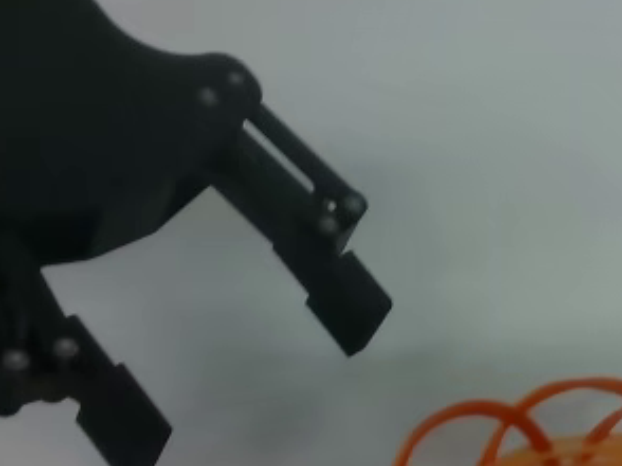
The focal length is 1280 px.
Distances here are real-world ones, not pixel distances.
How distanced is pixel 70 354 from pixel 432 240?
7.48 inches

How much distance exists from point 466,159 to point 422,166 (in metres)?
0.02

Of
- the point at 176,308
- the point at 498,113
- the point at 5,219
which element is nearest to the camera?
the point at 5,219

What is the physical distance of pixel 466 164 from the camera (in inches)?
17.78

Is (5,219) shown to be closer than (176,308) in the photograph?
Yes

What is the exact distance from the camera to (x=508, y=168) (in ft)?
1.46

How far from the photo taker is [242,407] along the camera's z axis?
0.37 metres

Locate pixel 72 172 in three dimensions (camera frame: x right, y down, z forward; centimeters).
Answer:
(-4.7, -1.2, 26.4)

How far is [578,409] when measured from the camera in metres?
0.32

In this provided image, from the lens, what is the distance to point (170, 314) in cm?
40.9

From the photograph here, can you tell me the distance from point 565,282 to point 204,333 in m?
0.11

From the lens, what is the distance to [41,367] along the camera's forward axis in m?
0.25

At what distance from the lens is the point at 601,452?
0.968ft

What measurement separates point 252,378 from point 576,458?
117 mm

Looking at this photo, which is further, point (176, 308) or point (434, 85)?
point (434, 85)

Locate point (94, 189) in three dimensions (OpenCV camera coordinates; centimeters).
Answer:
(-4.3, -0.8, 26.3)

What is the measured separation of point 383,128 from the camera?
1.560 feet

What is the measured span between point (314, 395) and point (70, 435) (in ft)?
0.23

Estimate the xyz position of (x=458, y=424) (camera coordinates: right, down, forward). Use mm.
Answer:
(41, 54, 354)

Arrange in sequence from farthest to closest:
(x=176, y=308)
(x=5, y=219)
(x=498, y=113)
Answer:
(x=498, y=113) → (x=176, y=308) → (x=5, y=219)

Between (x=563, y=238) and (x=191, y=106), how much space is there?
0.17 m

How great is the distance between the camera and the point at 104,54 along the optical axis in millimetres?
280
